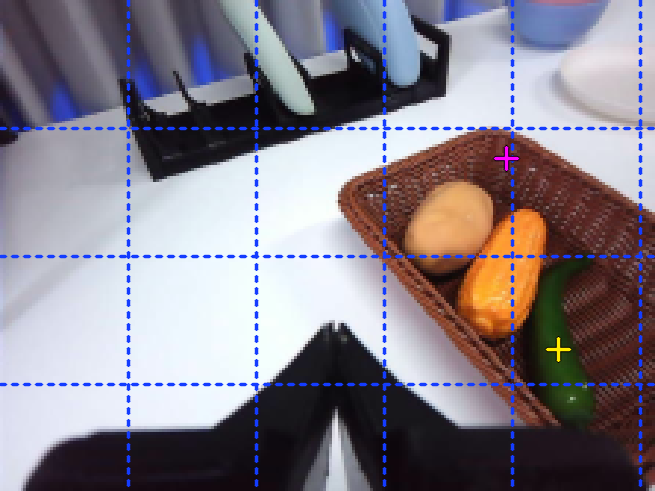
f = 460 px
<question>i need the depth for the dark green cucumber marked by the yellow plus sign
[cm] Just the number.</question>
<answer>30.0</answer>
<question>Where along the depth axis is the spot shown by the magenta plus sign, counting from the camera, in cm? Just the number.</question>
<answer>44.2</answer>
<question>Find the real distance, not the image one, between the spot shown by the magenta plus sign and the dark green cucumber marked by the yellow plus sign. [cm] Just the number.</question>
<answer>20.8</answer>
